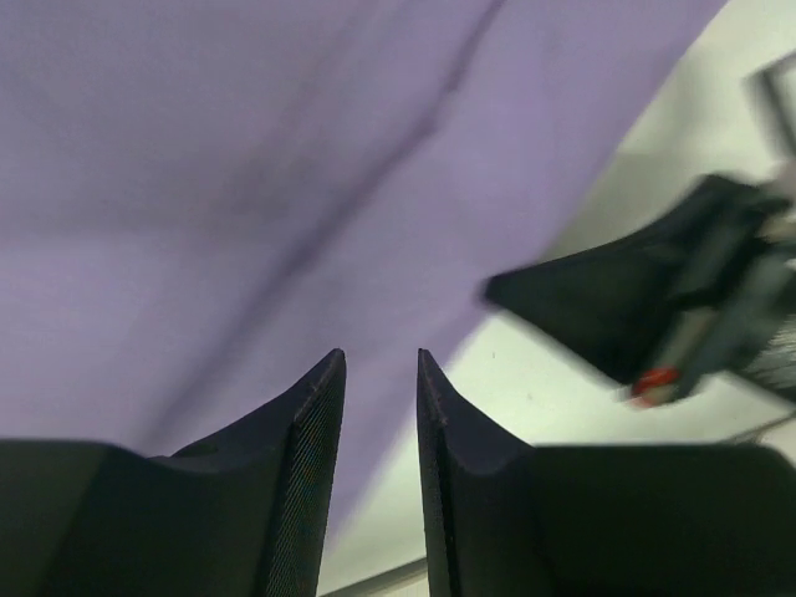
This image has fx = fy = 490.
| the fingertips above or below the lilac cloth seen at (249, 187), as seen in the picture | below |
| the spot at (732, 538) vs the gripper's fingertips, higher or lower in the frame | lower |
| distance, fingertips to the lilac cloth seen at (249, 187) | 8.6 cm |
